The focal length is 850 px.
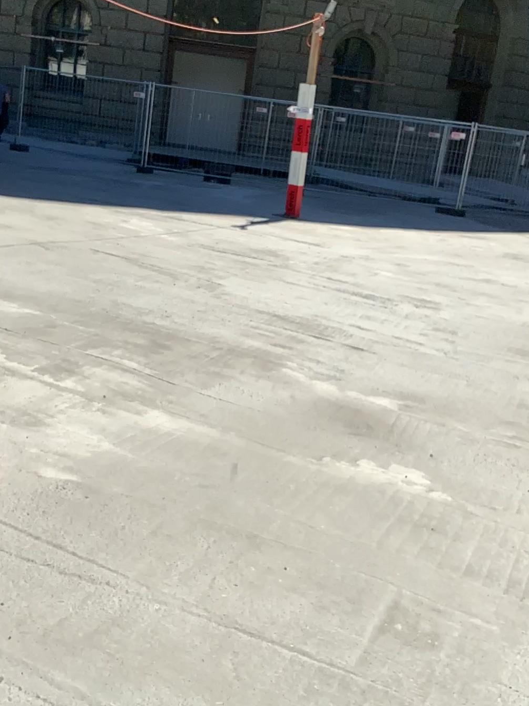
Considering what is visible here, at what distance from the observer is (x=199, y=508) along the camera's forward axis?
2820mm

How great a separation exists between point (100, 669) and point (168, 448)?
1.31 m

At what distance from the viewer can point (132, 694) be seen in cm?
195

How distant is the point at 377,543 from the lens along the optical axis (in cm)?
276

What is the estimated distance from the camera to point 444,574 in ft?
8.61

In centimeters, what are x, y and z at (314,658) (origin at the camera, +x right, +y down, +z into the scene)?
(12, 76, 215)

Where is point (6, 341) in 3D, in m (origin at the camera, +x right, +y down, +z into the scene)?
(-1.31, -0.05, 4.24)

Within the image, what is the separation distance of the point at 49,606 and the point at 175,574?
14.7 inches

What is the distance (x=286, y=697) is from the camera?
201 centimetres

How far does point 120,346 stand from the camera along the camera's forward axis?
4496 millimetres

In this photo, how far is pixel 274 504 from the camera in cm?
293

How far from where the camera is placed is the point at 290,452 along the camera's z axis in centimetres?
339

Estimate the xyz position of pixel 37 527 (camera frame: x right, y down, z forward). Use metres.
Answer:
(-0.69, 0.53, 2.56)

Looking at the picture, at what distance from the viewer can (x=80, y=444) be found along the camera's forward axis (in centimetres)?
319
